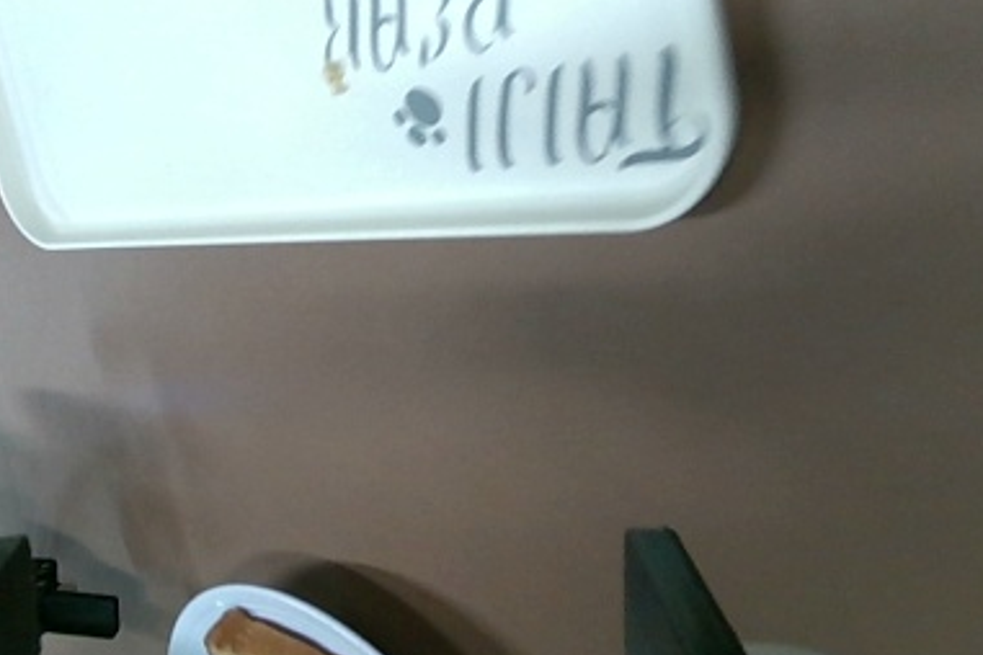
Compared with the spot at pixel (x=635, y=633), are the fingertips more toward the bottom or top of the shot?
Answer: top
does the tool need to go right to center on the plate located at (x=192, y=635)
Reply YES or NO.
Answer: NO
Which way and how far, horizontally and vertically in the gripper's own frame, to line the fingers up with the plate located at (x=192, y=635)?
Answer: left 0.081 m, down 0.181 m
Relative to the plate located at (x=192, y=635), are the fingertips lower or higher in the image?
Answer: higher
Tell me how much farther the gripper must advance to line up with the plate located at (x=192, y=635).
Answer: 0.272 m
